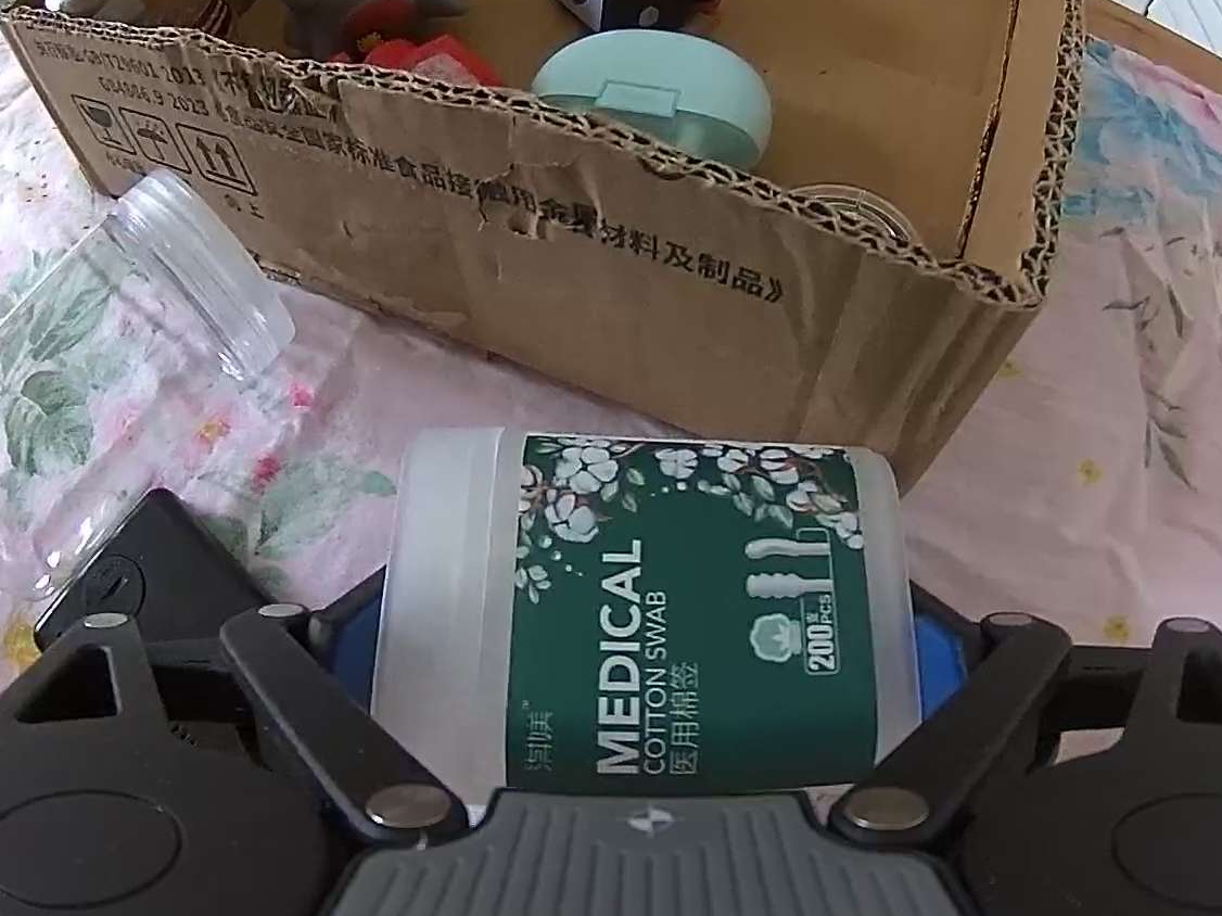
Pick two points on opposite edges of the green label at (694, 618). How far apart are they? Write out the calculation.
Real size ≈ 4.9 cm
Endpoints: (514, 612), (868, 624)
Size in the image = √((868 − 514)² + (624 − 612)²) = 354 px
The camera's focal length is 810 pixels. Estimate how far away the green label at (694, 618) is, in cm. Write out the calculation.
Depth = focal length × real size ÷ size in the image = 810 × 4.9 ÷ 354 = 11.2 cm
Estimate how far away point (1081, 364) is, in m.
0.191
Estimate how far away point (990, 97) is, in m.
0.220
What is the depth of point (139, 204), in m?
0.144
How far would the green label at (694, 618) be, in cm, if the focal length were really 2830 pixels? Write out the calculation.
Depth = focal length × real size ÷ size in the image = 2830 × 4.9 ÷ 354 = 39.2 cm
